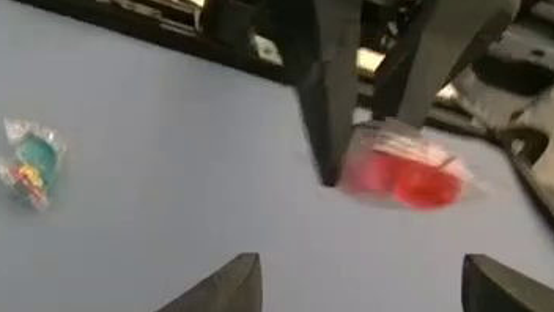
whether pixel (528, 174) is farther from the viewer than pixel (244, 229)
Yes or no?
yes
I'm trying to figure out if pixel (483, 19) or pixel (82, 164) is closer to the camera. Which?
It looks like pixel (483, 19) is nearer.
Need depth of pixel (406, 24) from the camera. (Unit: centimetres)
The depth is 18.1 centimetres.
